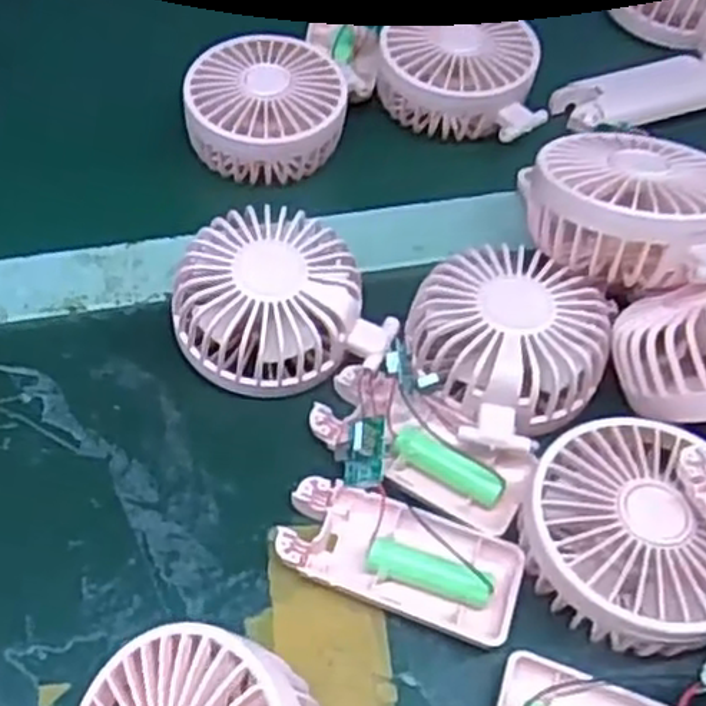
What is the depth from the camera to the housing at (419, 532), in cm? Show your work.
Edges: (275, 528), (512, 617)
Actual size parallel to the image plane ≈ 10.2 cm
Size in the image = √((512 − 275)² + (617 − 528)²) = 253 px
Focal length ≈ 930 px
Depth = focal length × actual size ÷ size in the image = 930 × 10.2 ÷ 253 = 37.5 cm
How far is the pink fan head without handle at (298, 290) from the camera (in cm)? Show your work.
Edges: (172, 322), (399, 322)
Actual size parallel to the image plane ≈ 10.4 cm
Size in the image = 399 − 172 = 227 px
Depth = focal length × actual size ÷ size in the image = 930 × 10.4 ÷ 227 = 42.6 cm
